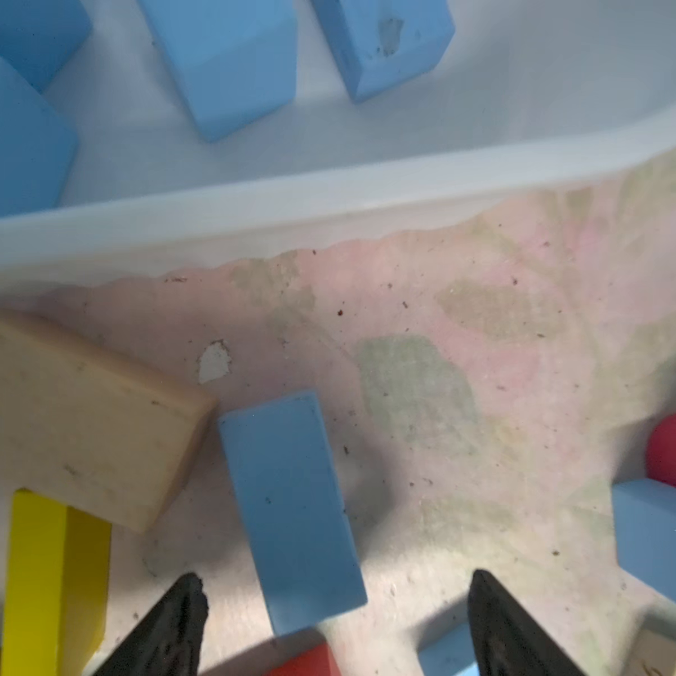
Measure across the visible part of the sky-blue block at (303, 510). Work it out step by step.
Physical size ~ 2.7 cm
Edge pixels: (244, 525), (343, 500)
Size in the image = sqrt((343 - 244)**2 + (525 - 500)**2) = 102 px
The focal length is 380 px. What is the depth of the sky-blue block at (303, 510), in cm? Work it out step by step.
Distance = focal length * physical size / size in the image = 380 * 2.7 / 102 = 10.1 cm
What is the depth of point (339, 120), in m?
0.11
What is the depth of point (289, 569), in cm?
10.3
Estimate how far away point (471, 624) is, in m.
0.09
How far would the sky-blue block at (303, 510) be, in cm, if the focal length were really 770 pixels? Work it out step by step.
Distance = focal length * physical size / size in the image = 770 * 2.7 / 102 = 20.4 cm
